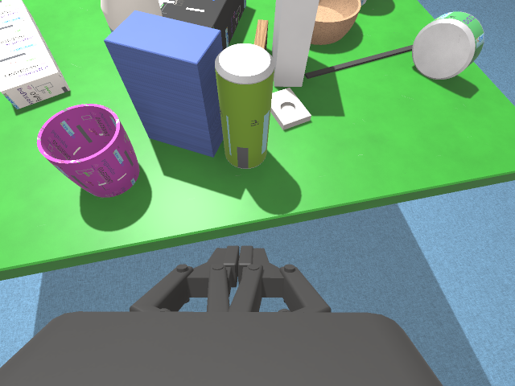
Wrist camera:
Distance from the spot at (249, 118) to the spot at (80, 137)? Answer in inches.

7.8

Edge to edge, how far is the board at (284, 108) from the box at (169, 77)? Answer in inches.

2.6

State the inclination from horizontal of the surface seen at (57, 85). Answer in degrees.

90

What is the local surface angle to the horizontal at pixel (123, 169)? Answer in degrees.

86

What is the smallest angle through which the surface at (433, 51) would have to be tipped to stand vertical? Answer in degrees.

0

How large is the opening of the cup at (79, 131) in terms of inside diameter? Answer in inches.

2.7

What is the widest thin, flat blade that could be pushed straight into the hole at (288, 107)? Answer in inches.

0.9

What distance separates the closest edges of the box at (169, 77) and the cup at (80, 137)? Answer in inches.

1.1

